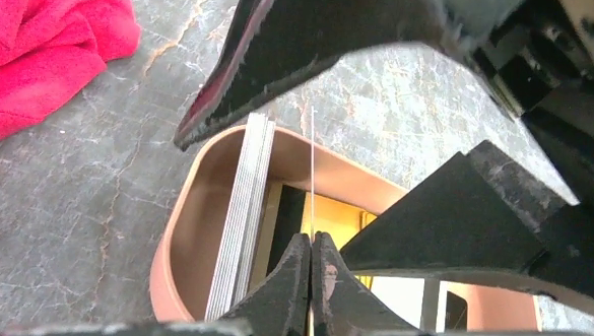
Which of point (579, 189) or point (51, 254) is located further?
point (51, 254)

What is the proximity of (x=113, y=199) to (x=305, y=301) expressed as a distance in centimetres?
13.6

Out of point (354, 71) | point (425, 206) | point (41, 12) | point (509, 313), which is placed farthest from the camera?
point (354, 71)

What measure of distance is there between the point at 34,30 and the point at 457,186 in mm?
177

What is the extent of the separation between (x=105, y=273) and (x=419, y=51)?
0.997 ft

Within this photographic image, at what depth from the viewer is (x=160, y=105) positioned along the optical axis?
0.762 ft

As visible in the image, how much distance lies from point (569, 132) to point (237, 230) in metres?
0.105

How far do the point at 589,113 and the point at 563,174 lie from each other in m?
0.024

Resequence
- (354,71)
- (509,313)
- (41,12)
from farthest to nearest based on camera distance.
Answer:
(354,71) → (509,313) → (41,12)

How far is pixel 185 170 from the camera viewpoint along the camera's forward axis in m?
0.220

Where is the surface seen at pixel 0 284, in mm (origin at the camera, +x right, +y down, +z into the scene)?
(-108, 43, 163)

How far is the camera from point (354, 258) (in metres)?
0.170

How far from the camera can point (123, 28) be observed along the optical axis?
0.743 ft

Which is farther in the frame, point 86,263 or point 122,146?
point 122,146

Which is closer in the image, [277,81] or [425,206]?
[277,81]

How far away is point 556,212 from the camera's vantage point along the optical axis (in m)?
0.128

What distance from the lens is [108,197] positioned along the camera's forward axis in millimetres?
196

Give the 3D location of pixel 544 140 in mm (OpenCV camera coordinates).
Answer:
(63, -7, 108)

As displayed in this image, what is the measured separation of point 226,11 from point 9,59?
141 mm

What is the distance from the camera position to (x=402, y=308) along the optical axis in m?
0.214

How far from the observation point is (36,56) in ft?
0.637

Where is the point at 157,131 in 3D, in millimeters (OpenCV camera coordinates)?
(-69, -18, 224)

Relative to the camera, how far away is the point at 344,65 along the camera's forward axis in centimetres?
31.9
